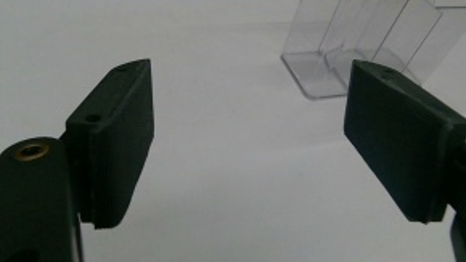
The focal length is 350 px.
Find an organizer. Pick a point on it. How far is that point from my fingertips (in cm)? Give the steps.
Where the fingertips would meet: at (259, 88), depth: about 11.2 cm
Organizer: at (378, 23), depth: about 28.0 cm
Forward = object depth - fingertip depth = 28.0 - 11.2 = 16.8 cm
Right of the fingertips: about 11.1 cm
Down from the fingertips: about -4.9 cm
Distance = sqrt(forward^2 + right^2 + down^2) = sqrt(16.8^2 + 11.1^2 + (-4.9)^2) = 20.7 cm
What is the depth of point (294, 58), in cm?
32.2
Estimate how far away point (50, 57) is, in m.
0.265
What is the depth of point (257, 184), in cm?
21.7
